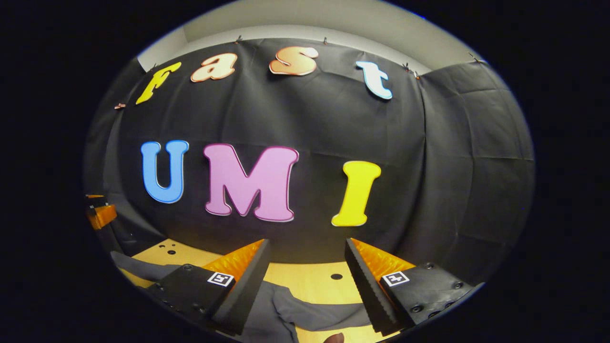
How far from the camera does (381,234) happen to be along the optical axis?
0.643m

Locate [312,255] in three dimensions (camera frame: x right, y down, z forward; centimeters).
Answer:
(3.3, 42.6, 63.1)

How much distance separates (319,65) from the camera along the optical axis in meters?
0.522

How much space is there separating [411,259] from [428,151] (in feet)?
2.027

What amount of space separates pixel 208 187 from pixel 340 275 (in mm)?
711

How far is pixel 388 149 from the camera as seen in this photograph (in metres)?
0.585

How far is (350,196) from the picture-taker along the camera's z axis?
57.5cm

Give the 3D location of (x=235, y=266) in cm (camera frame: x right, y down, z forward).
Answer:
(-5.1, 7.4, 8.3)

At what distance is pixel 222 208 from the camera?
51.5 cm

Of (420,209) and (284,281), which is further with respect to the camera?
(420,209)

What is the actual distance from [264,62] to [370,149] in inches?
25.84

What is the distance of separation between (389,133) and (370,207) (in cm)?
38.2

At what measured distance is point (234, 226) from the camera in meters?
0.544

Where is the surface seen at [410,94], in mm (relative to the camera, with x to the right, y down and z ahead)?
(608, -539, 608)

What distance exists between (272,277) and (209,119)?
2.603 feet

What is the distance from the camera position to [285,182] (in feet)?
1.753

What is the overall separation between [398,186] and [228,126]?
0.772 metres

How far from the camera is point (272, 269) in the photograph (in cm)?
58.3

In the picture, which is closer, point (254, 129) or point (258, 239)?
point (254, 129)

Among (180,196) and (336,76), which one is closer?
(180,196)

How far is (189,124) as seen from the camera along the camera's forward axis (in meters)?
0.457
